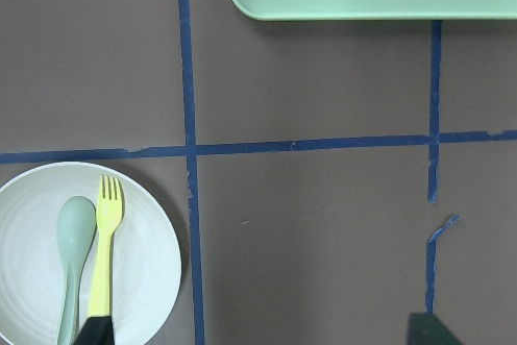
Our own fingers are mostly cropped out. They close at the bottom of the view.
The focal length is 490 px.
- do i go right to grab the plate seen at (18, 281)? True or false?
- false
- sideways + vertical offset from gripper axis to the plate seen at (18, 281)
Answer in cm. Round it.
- 22 cm to the left / 10 cm down
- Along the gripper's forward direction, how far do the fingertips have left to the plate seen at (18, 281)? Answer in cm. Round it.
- 30 cm
